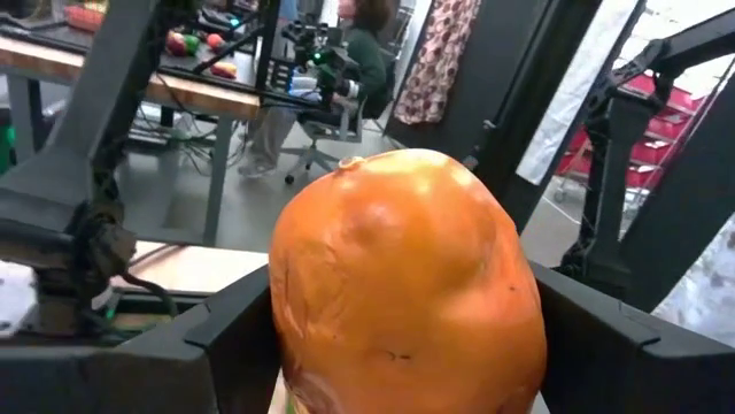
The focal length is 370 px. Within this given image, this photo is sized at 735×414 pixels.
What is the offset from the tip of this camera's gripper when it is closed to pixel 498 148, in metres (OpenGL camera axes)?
(0.109, 0.076, -0.233)

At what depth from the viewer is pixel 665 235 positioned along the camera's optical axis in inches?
63.62

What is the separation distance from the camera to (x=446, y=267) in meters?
0.067

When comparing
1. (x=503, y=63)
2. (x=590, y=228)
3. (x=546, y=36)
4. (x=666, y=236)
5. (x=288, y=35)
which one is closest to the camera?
(x=546, y=36)

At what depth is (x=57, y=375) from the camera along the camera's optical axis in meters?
0.036

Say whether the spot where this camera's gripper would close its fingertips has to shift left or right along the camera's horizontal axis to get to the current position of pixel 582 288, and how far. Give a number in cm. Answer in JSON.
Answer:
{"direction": "right", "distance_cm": 3.8}

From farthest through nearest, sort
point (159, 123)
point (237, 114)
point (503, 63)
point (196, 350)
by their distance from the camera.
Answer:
1. point (503, 63)
2. point (159, 123)
3. point (237, 114)
4. point (196, 350)

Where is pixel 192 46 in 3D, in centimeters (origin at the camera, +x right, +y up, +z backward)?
(-72.5, 66.7, -150.8)

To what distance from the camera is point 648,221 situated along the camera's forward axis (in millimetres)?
1675

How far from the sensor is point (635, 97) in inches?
19.80

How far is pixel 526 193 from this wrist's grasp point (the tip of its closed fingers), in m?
2.643

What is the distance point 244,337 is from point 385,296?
0.098 feet

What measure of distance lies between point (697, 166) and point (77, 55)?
7.605 ft

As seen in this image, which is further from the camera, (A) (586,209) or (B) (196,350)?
(A) (586,209)

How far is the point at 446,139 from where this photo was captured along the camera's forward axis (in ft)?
11.462

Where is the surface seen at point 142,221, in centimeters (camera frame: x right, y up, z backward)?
(-107.9, -5.3, -175.9)

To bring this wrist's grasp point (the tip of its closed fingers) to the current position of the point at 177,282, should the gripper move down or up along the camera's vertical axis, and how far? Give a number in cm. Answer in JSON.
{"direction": "down", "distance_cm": 6.8}

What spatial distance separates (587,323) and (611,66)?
8.313 ft

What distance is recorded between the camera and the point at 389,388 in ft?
0.227

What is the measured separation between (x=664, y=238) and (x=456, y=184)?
2.009m

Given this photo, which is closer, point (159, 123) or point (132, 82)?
point (132, 82)

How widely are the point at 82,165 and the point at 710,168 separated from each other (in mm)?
2004

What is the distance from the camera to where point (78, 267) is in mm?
297

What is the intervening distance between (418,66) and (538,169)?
2.015 m

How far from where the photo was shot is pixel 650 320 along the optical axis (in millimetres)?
67

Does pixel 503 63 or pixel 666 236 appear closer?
pixel 666 236

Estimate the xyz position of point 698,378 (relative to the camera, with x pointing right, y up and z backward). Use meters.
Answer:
(0.045, -0.023, -0.050)
